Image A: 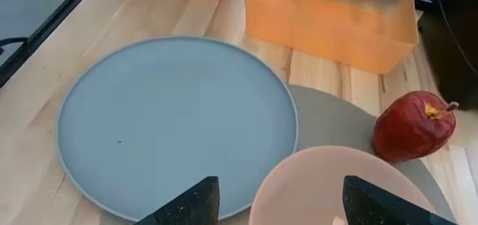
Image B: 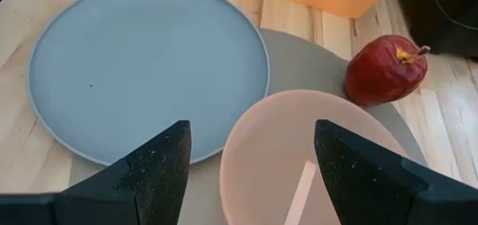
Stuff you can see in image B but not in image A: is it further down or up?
Down
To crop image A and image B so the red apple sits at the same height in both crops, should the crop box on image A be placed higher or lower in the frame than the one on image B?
Lower
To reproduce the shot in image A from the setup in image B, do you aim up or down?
Up
